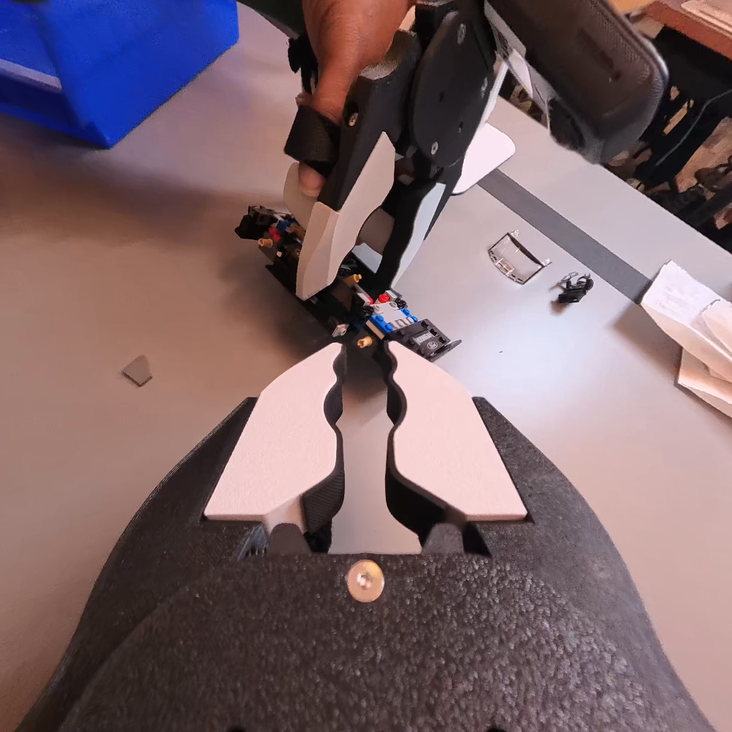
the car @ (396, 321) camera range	8 in
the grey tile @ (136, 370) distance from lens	8 in
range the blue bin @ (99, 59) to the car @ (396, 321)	12 in
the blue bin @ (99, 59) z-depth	9 in
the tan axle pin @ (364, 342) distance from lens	7 in
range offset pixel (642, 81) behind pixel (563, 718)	3 in
